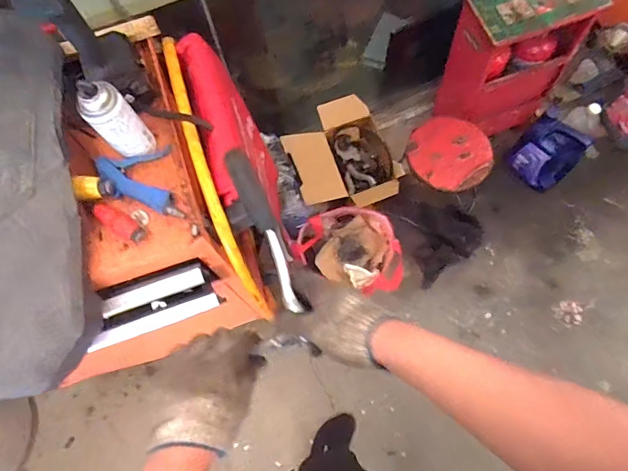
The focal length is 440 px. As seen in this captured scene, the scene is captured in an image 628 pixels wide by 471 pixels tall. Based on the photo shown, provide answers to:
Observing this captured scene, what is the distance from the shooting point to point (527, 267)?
175.0cm

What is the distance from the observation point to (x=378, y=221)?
1.414 meters

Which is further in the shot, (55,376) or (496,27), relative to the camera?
(496,27)

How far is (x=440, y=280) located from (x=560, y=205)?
61.1cm

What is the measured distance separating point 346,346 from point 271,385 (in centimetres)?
121.5

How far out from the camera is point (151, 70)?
0.751 m

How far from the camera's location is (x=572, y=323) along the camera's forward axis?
5.411ft

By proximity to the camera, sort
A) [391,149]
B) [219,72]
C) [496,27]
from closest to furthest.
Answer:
1. [219,72]
2. [496,27]
3. [391,149]

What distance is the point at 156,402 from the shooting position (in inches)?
67.90

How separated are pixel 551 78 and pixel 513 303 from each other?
0.865 meters

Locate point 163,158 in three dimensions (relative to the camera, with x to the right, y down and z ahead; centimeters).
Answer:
(-24.6, -12.6, 72.0)

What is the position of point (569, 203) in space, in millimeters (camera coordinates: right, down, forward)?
(1066, -132, 1798)

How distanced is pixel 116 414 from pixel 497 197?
5.696ft

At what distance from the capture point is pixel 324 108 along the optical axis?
155.4cm

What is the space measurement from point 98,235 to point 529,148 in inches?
63.48

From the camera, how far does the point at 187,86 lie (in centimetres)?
75.9

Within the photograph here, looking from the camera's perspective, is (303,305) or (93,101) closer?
(303,305)

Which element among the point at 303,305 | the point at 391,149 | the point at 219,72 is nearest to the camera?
the point at 303,305

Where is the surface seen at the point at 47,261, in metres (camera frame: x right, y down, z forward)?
(-0.381, 0.038, 0.631)

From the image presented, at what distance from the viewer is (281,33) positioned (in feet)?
6.175

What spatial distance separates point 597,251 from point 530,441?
1.690 meters

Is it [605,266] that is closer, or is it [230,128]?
[230,128]

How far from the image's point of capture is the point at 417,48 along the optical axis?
162.2 cm
